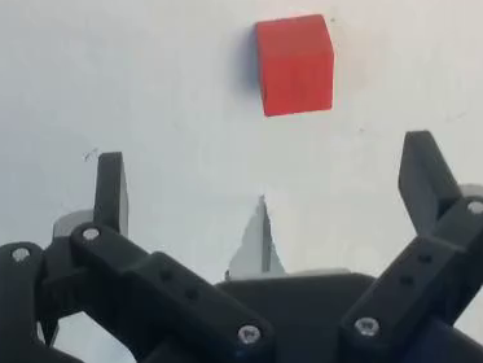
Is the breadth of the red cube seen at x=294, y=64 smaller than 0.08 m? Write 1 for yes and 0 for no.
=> 1
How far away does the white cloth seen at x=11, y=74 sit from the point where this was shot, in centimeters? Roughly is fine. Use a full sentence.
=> The white cloth seen at x=11, y=74 appears at a camera distance of 61 cm.
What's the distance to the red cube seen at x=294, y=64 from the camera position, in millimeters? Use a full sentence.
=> The estimated depth of the red cube seen at x=294, y=64 from the camera is 543 mm.
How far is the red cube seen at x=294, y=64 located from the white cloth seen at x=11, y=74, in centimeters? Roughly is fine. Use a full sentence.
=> The segment joining the red cube seen at x=294, y=64 and the white cloth seen at x=11, y=74 has a length of 22 cm.
